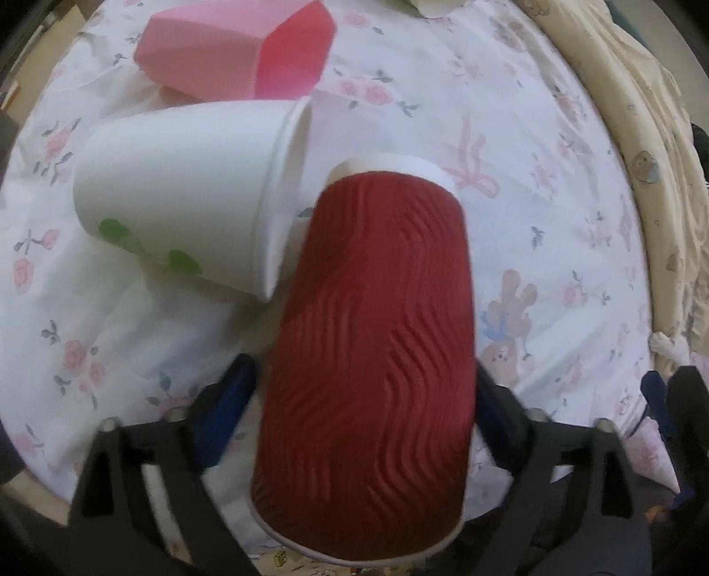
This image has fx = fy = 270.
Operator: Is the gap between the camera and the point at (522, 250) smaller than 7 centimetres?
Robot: no
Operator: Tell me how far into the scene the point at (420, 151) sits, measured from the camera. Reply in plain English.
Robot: The depth is 14.3 centimetres.
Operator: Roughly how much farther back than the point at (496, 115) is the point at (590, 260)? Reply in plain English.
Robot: That's about 2.5 centimetres.
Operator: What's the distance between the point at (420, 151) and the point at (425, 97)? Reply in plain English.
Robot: Roughly 4.7 centimetres in a straight line.
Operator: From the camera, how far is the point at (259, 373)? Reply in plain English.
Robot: That's 11.6 centimetres.
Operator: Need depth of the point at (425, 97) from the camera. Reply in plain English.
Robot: Estimated at 14.5 centimetres.
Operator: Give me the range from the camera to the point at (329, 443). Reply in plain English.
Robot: 5.9 centimetres from the camera.
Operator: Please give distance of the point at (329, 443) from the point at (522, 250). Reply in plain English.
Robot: Looks like 17.2 centimetres.
